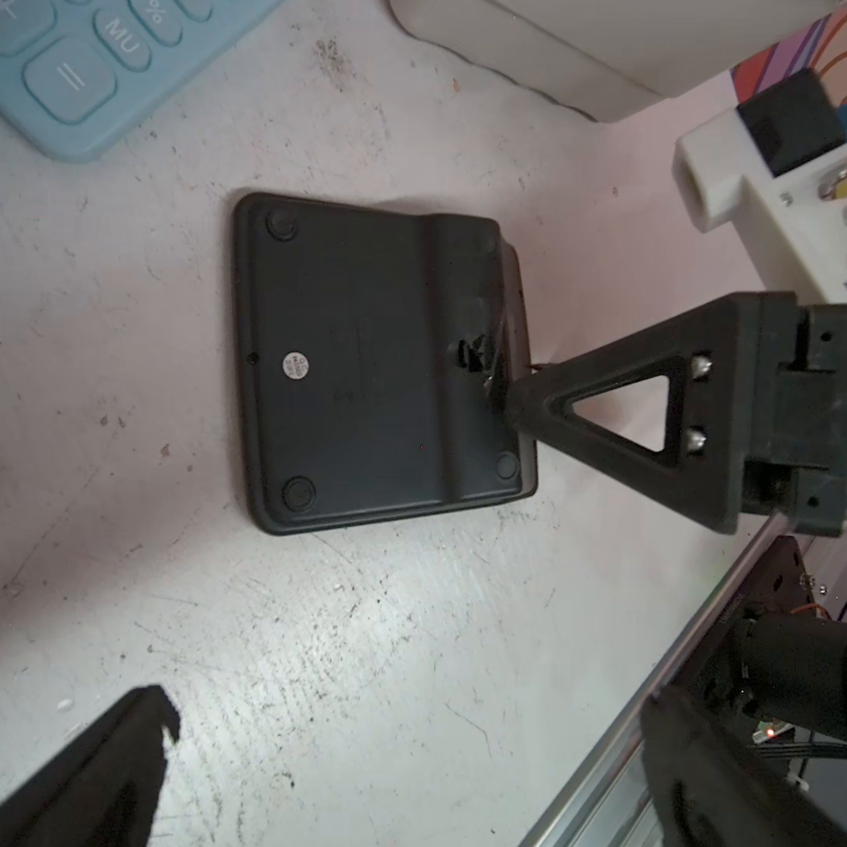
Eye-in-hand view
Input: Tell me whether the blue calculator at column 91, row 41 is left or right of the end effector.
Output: left
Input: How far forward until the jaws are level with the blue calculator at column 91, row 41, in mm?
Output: 130
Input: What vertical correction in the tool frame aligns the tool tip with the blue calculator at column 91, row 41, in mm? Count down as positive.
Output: -115
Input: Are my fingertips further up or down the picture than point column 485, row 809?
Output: up
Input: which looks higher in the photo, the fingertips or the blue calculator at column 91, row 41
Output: the blue calculator at column 91, row 41
